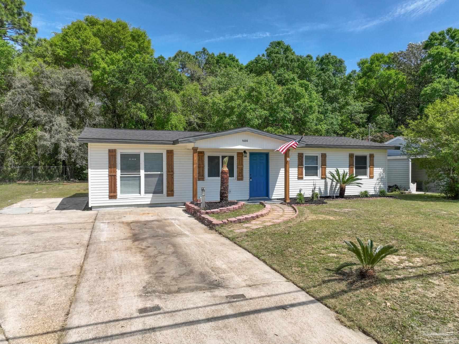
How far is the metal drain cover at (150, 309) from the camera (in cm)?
294.9
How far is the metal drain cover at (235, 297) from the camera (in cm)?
324.4
